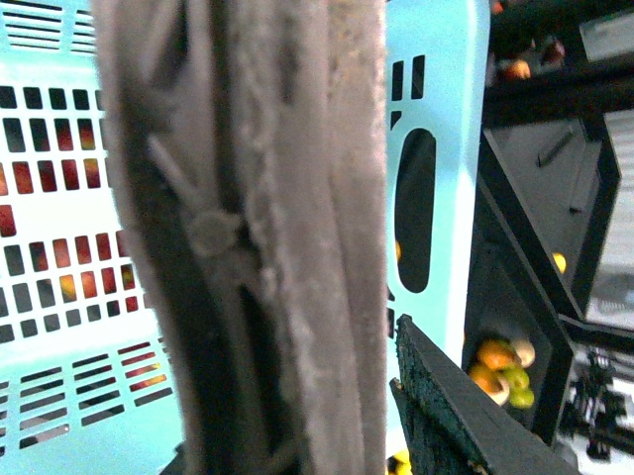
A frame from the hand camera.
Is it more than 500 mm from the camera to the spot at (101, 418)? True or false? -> False
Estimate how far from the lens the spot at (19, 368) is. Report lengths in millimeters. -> I'd estimate 274 mm.
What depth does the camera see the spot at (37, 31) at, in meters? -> 0.221 m or so.
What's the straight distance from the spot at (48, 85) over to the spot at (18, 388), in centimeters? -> Approximately 20.2 cm.
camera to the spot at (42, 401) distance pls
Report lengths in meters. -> It's roughly 0.253 m from the lens.
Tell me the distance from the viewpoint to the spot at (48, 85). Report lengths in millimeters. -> That's 261 mm.
